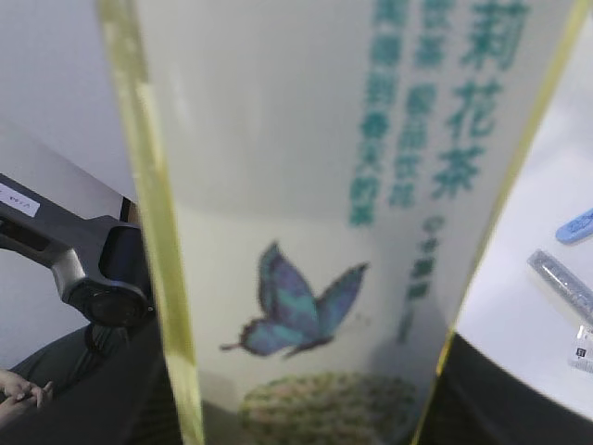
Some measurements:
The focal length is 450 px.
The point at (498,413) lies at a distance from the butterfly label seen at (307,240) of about 38 mm.
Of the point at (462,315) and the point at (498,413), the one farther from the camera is the point at (462,315).
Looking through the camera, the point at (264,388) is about 75 mm away.
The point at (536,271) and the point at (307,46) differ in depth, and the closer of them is the point at (307,46).
